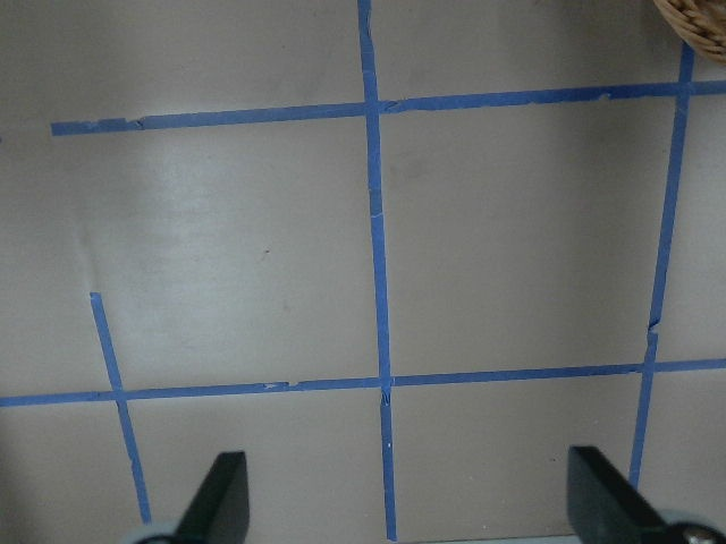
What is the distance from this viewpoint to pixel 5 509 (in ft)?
1.743

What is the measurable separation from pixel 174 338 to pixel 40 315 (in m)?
0.117

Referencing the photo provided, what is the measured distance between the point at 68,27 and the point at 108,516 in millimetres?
455

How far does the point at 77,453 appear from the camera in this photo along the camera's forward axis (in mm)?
508

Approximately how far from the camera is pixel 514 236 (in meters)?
0.434

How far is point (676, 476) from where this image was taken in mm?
514

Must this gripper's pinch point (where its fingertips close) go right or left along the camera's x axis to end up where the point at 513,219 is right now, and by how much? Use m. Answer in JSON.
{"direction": "right", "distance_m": 0.109}

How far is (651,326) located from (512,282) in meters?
0.133

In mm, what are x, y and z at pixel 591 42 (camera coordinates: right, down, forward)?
(166, -169, 386)

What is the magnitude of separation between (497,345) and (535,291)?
5.8 cm

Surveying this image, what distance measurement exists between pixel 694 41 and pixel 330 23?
9.43 inches

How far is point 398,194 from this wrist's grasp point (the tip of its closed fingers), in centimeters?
29.0

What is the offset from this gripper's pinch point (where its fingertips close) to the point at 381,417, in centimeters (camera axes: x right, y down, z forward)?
(0.3, 7.8, 33.2)

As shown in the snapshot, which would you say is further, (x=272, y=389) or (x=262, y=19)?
(x=272, y=389)

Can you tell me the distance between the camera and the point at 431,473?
0.513 m

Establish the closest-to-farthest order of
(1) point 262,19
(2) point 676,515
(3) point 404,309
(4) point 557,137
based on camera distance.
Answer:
(1) point 262,19 → (4) point 557,137 → (3) point 404,309 → (2) point 676,515

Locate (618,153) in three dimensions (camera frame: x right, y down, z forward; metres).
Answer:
(0.198, -0.093, 0.412)

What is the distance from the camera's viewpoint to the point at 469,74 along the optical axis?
0.394 m

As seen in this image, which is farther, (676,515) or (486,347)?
(676,515)

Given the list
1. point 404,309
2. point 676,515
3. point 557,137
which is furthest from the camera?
point 676,515

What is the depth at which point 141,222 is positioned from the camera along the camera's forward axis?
0.432 metres

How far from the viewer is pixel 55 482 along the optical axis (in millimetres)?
519

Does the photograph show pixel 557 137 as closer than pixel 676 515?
Yes

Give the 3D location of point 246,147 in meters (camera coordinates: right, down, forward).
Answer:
(-0.093, -0.097, 0.412)

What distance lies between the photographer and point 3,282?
451mm

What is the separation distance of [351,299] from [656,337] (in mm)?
271

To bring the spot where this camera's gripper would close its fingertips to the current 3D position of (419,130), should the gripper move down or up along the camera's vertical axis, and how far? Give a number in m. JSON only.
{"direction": "up", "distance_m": 0.167}
